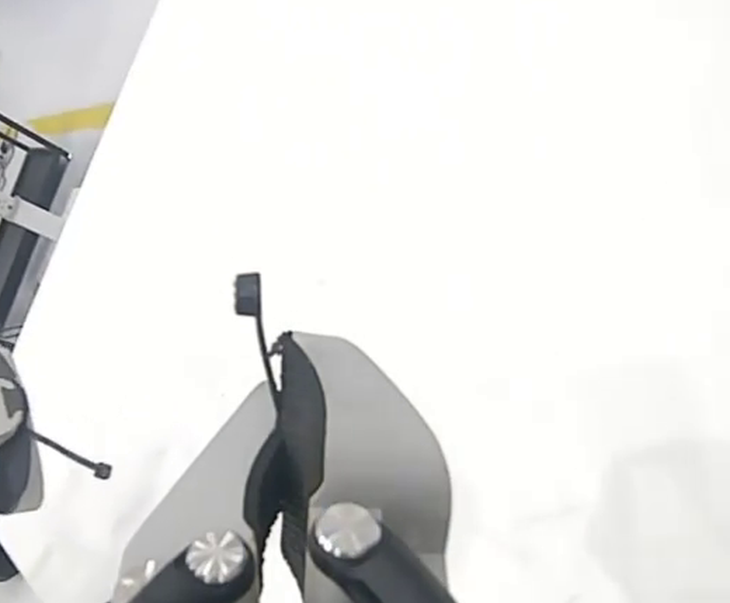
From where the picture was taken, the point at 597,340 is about 25 centimetres away.
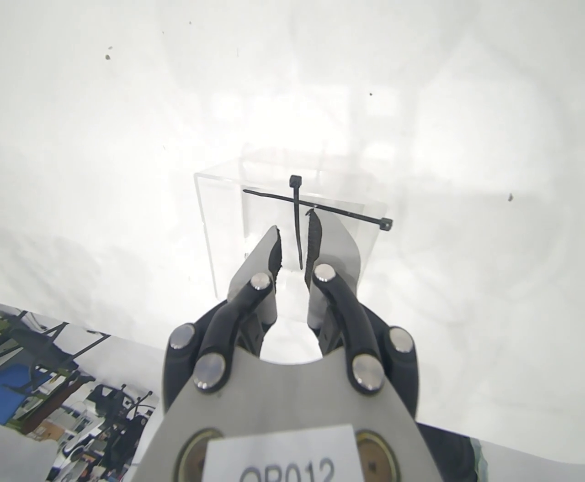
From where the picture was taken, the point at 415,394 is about 6 centimetres away.
